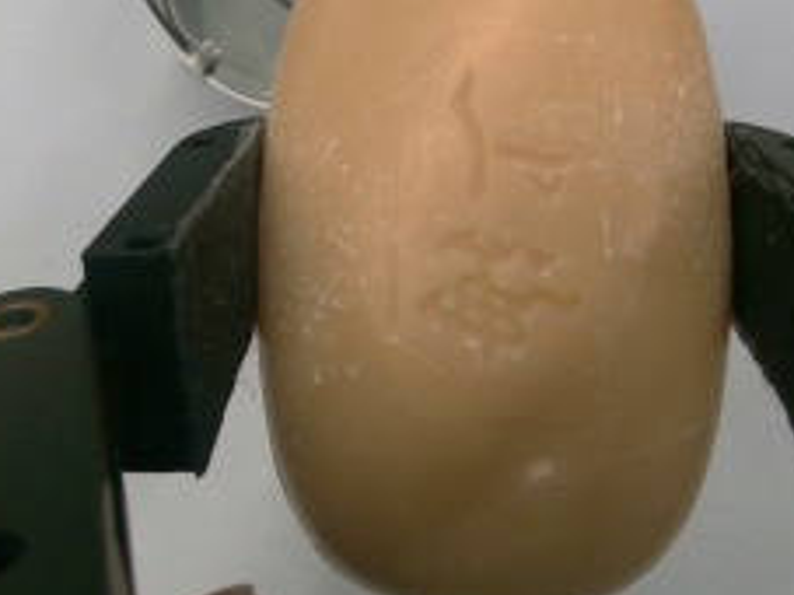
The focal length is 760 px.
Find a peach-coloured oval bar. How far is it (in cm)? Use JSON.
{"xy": [494, 183], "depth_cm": 8.5}
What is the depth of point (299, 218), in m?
0.091
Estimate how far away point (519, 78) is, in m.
0.088
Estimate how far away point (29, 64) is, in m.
0.246
